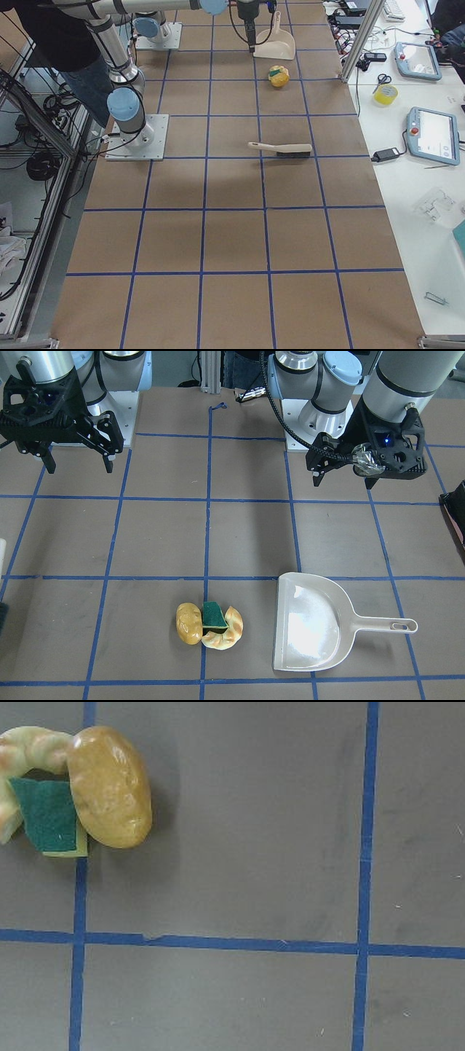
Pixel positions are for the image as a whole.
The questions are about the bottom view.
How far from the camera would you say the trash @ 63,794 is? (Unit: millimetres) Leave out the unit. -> 451
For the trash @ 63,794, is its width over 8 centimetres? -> no
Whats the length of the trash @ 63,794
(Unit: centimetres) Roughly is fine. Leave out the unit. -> 6
